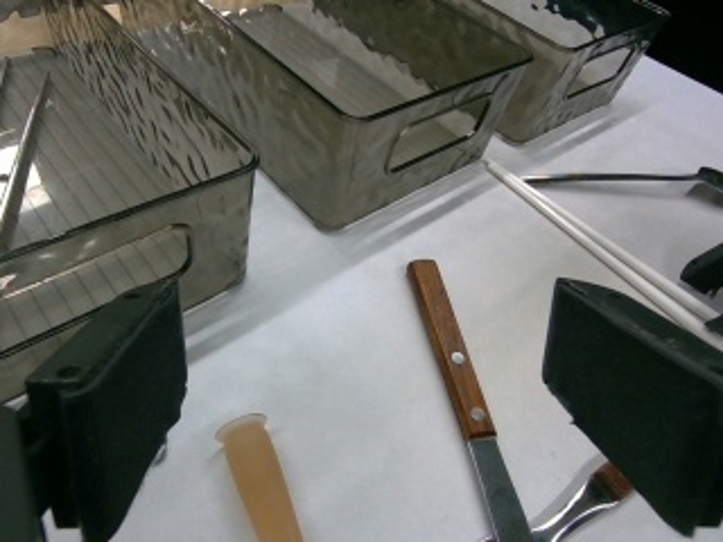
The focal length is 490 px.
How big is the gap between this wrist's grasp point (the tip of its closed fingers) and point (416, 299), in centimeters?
14.8

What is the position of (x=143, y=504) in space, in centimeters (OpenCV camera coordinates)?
(-8.0, 8.6, 17.3)

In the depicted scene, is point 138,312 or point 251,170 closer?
point 138,312

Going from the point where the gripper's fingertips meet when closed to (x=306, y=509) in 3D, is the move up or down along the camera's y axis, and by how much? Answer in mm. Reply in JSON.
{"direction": "down", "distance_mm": 83}

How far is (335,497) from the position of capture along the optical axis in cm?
18.9

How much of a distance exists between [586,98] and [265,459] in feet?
1.213

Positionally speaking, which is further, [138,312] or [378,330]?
[378,330]

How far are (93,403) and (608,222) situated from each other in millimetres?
347

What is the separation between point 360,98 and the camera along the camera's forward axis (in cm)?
37.6

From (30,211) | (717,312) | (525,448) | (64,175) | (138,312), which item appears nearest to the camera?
(138,312)

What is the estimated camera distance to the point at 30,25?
1.051 feet

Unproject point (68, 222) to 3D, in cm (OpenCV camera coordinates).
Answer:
(-15.3, -2.5, 24.5)

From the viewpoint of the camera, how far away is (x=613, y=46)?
359 mm

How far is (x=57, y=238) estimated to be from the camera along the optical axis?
14.8cm

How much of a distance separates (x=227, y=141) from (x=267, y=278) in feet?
0.248

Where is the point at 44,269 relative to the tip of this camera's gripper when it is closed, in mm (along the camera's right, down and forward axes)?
(-104, -8, 37)

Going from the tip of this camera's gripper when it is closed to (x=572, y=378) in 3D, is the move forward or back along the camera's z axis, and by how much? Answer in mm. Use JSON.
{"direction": "back", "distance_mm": 22}

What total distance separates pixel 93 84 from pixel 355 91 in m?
0.186

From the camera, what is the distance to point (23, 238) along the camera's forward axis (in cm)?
23.2

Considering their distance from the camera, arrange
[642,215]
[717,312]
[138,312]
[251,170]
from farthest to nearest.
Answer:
[642,215] > [717,312] > [251,170] > [138,312]

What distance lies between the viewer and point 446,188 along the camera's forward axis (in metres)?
0.328

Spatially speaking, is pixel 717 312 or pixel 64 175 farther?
pixel 717 312

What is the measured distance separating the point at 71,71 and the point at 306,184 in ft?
0.662

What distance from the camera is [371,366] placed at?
230 millimetres

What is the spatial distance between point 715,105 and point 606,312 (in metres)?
0.526

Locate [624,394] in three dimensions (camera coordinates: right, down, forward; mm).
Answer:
(41, 19, 80)

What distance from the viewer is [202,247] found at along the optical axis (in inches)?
7.93
